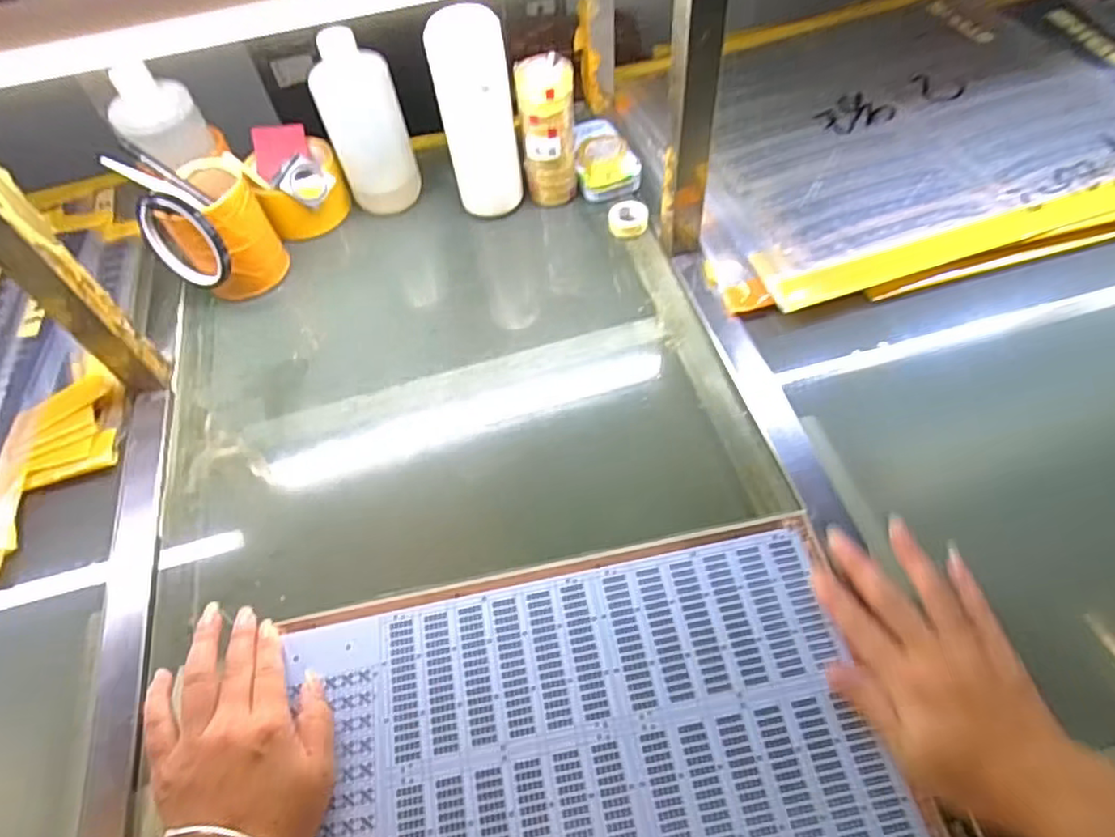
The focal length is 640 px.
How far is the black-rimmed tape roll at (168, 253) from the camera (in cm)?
58.9
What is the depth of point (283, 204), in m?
0.65
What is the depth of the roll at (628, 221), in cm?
65.7
